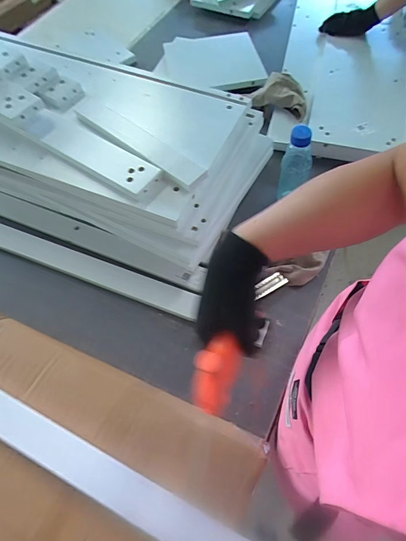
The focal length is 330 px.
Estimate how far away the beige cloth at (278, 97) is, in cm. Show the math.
Edges: (247, 95), (306, 112)
True size ≈ 16.5 cm
Size in pixels = sqrt((306 - 247)^2 + (112 - 95)^2) = 61 px
Depth = focal length * true size / size in pixels = 330 * 16.5 / 61 = 89.3 cm
